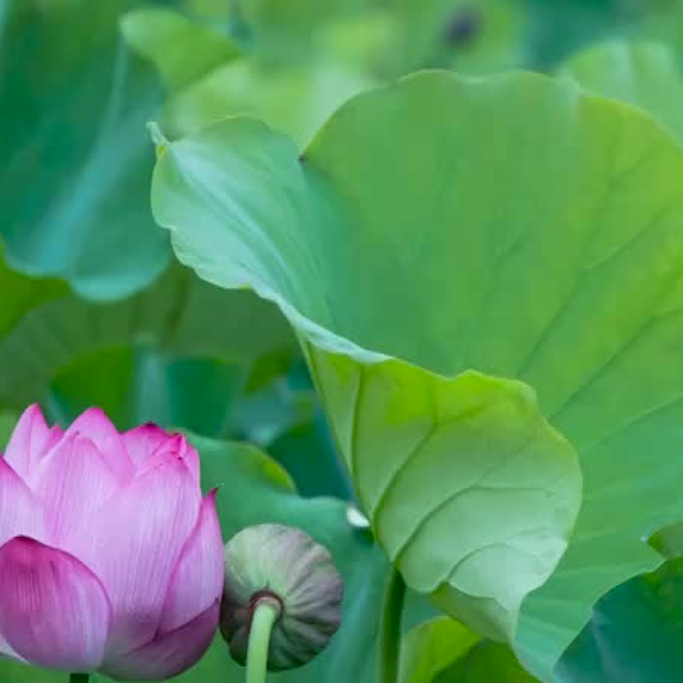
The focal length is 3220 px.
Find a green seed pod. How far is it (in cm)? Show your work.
Location: (287, 586)
Endpoints: (264, 523), (298, 665)
Size in pixels = √((298 - 264)² + (665 - 523)²) = 146 px
True size ≈ 7.5 cm
Distance from the camera = focal length · true size / size in pixels = 3220 · 7.5 / 146 = 165.4 cm
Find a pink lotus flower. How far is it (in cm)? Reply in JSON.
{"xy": [89, 551], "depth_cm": 162.2}
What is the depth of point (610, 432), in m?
1.859
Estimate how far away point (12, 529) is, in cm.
162.7
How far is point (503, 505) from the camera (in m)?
1.649
